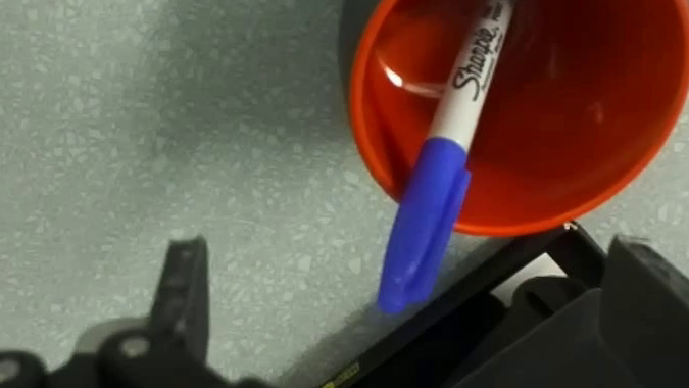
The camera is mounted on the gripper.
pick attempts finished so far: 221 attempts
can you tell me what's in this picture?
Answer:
a sharpie with a blue cap rests in a red-orange bowl on a speckled grey surface, with black gripper parts along the bottom.
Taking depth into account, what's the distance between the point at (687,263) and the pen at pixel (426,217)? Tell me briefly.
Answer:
Straight line: 19.0 cm.
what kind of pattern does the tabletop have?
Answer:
small pale speckles
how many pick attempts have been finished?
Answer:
221 attempts
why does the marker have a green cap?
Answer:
the marker's cap is actually blue, not green.
